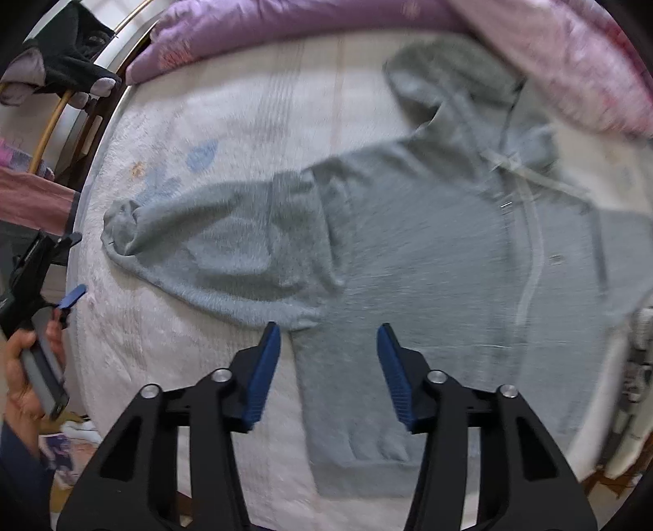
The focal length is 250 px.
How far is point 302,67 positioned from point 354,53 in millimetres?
101

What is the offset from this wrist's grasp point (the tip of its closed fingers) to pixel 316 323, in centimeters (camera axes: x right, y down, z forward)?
(-1.4, 3.2, 17.2)

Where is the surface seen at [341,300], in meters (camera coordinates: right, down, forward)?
(0.017, 0.039, 0.300)

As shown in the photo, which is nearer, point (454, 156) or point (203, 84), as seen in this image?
point (454, 156)

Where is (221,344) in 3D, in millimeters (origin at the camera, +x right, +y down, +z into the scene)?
(-147, 108, 318)

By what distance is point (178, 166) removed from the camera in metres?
0.361

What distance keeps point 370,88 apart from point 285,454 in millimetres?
571

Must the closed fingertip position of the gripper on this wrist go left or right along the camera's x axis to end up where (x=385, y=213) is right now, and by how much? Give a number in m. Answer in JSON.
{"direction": "right", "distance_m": 0.071}

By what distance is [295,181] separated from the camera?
1.064 ft

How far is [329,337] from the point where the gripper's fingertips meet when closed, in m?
0.175

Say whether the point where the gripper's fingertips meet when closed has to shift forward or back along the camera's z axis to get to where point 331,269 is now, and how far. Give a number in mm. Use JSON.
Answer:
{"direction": "forward", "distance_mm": 176}

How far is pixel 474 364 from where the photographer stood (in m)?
0.263

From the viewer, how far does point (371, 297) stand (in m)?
0.295

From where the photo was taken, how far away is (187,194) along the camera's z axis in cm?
34.9

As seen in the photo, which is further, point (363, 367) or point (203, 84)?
point (203, 84)

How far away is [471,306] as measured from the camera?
27.2 cm

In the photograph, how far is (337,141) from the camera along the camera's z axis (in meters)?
0.323

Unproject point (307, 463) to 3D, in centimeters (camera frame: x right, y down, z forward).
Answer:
(-2.9, 28.1, 27.8)

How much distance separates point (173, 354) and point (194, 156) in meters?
0.328

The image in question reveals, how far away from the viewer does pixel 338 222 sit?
31.0 cm

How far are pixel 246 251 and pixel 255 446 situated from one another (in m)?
0.287

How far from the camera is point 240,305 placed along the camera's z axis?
1.044 feet

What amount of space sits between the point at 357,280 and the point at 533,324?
25.8cm

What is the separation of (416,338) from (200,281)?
0.301m
